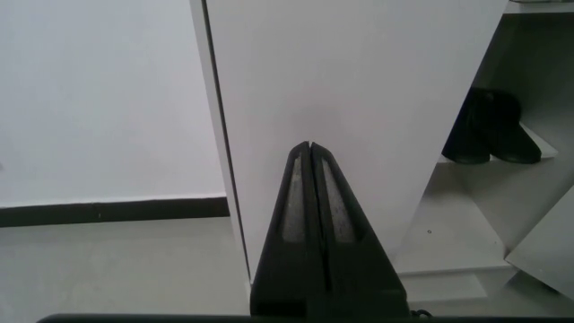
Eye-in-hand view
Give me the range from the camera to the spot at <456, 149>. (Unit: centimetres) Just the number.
41.1
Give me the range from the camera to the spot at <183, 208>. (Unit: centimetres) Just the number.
70.5
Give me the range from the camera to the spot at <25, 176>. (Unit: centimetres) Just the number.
62.9
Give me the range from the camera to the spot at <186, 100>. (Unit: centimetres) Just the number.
53.8
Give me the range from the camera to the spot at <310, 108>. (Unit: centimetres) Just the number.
27.0
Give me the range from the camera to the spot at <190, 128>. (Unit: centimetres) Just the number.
57.5
